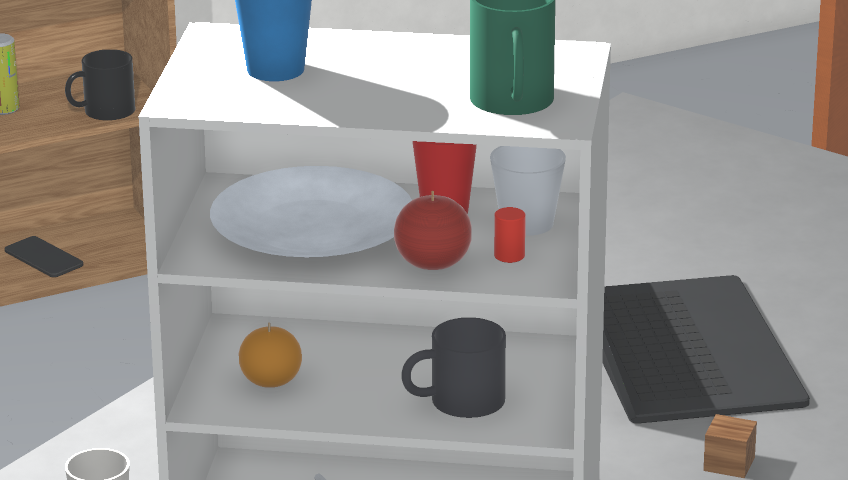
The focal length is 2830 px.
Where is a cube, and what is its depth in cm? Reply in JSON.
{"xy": [730, 446], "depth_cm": 322.1}
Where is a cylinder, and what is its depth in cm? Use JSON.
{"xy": [509, 234], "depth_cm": 290.7}
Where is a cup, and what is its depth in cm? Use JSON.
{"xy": [529, 183], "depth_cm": 293.9}
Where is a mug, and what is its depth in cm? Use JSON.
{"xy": [512, 55], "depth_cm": 279.5}
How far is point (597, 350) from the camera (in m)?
3.059
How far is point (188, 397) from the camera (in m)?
3.032
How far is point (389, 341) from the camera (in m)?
3.139
